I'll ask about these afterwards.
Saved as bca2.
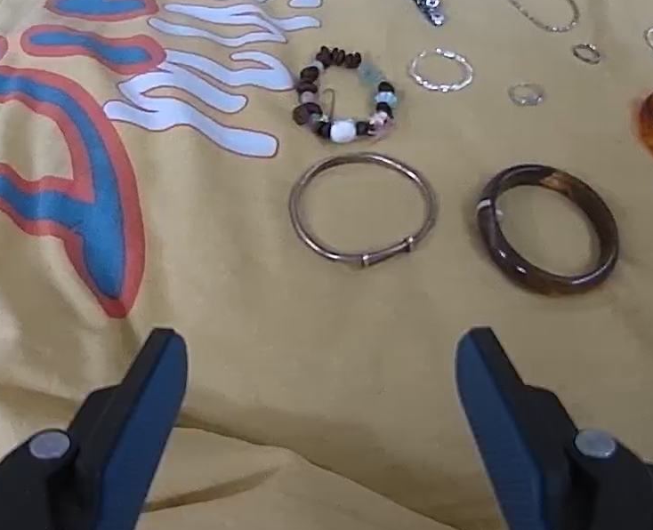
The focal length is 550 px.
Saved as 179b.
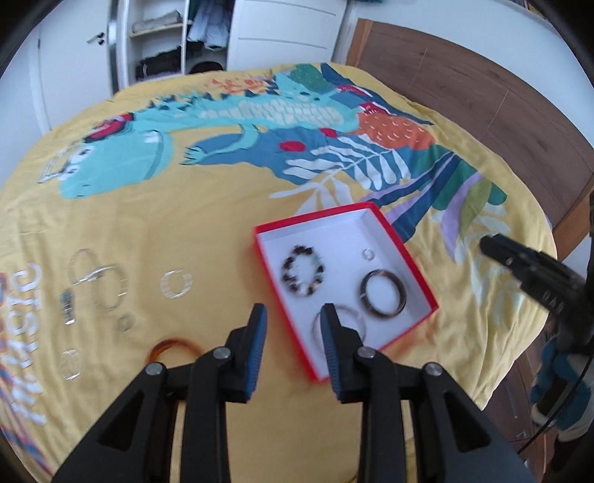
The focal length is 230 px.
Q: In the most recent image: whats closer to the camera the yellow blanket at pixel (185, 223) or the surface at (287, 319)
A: surface at (287, 319)
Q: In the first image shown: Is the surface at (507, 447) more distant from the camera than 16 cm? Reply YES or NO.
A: NO
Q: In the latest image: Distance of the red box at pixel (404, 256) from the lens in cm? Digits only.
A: 32.3
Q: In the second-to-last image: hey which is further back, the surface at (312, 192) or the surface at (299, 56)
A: surface at (299, 56)
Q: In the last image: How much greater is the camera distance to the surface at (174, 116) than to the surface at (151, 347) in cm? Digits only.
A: 30.2
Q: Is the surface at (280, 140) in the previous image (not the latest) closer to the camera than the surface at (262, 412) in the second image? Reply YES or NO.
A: NO
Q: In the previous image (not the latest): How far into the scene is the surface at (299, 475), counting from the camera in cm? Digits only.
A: 19.3
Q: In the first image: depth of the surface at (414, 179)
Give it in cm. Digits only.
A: 27.4
